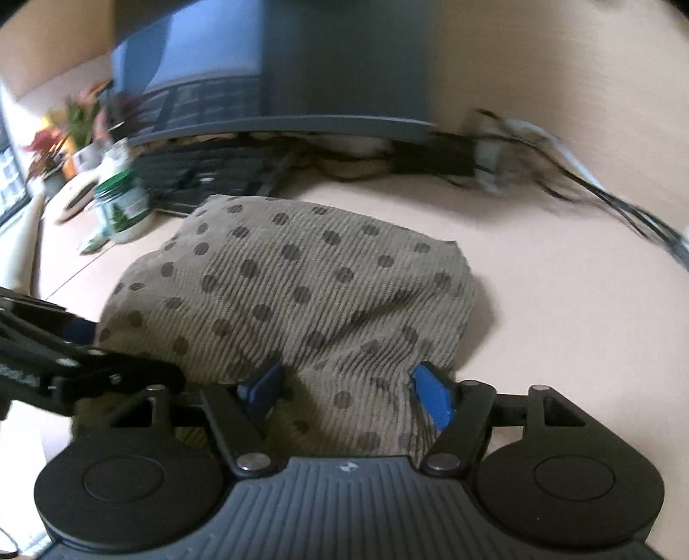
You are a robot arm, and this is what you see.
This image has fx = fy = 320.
Prompt: Report the depth value at the surface at (246, 44). Answer in millimetres. No need to be exact. Use a full sentence.
Response: The camera depth at the surface at (246, 44) is 229 millimetres.

Prompt: What's the z-distance of the surface at (496, 252) from the camera, in millimetres? No need to be exact. Use a full sentence.
Response: The surface at (496, 252) has a depth from the camera of 232 millimetres.

Prompt: Compared with the surface at (249, 243), is the surface at (256, 87) farther from the camera?
Response: Yes

Prompt: Please report the distance between the lens and the surface at (246, 122). Answer in millimetres. No need to be exact. Use a full sentence.
Response: From where the picture was taken, the surface at (246, 122) is about 296 millimetres away.

Prompt: How far would I have to move to get from the surface at (256, 87) to the surface at (496, 384) in a straight line, in millimetres? No need to be exact. Use a full sentence.
Response: The real-world distance between the surface at (256, 87) and the surface at (496, 384) is approximately 331 millimetres.

Prompt: What's the distance to the surface at (496, 384) from the camera position, in millimetres? No need to be exact. Use a full sentence.
Response: Seen from the camera, the surface at (496, 384) lies at a depth of 152 millimetres.

Prompt: Would the surface at (597, 129) be more than 600 millimetres from the camera in this shot?
Response: No

